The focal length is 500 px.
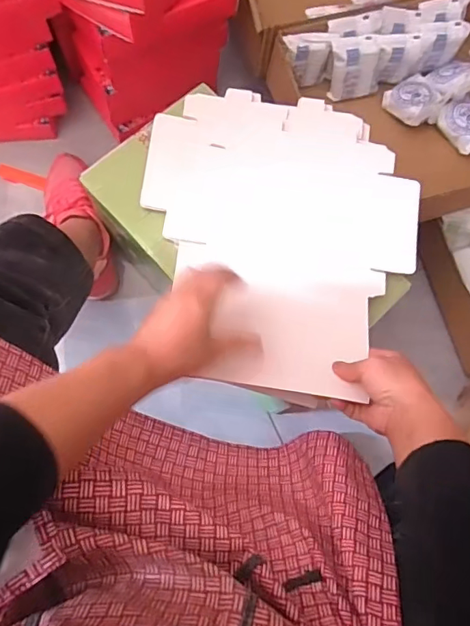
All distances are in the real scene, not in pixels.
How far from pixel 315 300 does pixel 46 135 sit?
0.573 meters

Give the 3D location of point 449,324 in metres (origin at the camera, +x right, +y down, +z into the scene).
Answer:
(0.349, 0.018, 0.807)

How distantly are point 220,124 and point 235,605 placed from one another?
1.769 feet

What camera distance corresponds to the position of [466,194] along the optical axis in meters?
0.723

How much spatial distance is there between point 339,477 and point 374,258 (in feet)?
0.889

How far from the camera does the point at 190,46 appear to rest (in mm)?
758

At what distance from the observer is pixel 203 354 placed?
426 mm

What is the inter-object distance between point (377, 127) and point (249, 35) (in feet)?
0.825

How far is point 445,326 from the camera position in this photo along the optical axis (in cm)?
82.4

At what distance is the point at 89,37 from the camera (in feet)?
2.446

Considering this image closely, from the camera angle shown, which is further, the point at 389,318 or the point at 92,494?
the point at 389,318

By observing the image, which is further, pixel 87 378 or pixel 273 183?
pixel 273 183

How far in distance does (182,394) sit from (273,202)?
12.69 inches

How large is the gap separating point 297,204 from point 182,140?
0.551 feet

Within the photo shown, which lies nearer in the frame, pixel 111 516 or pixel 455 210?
pixel 111 516

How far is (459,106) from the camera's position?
75.5cm

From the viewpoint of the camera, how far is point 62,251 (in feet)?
2.033

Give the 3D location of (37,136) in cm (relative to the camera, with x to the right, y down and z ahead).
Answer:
(-33.9, -30.4, 85.0)

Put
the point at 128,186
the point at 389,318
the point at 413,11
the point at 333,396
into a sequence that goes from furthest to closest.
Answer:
the point at 389,318 → the point at 413,11 → the point at 128,186 → the point at 333,396

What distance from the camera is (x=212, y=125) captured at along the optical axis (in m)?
0.639

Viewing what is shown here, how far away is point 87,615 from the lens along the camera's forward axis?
0.991ft

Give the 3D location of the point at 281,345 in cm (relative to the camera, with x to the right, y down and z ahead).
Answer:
(4.9, 3.5, 52.9)

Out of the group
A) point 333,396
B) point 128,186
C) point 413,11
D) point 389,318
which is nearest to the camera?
point 333,396
